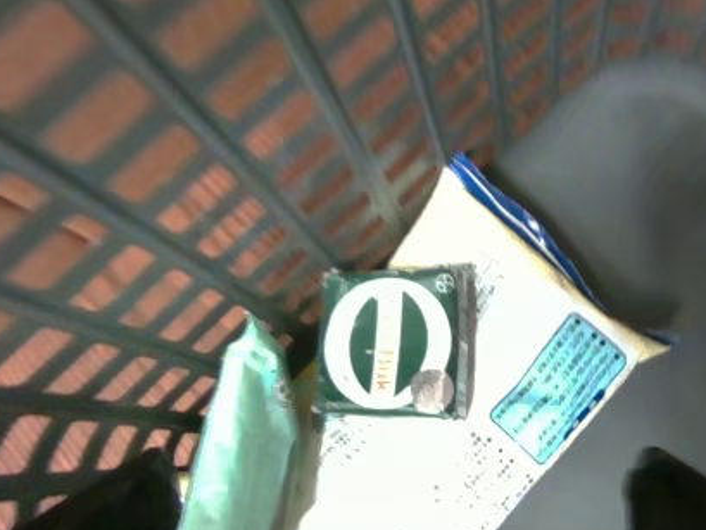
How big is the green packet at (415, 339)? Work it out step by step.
Physical span ≈ 6.6 cm
Opposite edges: (322, 337), (472, 341)
Span in the image = √((472 - 322)² + (341 - 337)²) = 150 px
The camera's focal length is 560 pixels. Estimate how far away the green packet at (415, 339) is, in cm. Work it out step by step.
Depth = focal length · physical span / span in the image = 560 · 6.6 / 150 = 24.6 cm
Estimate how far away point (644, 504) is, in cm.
8.6
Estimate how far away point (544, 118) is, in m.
0.291
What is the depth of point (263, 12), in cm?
14.2
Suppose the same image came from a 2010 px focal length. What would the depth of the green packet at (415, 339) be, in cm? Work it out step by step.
Depth = focal length · physical span / span in the image = 2010 · 6.6 / 150 = 88.4 cm
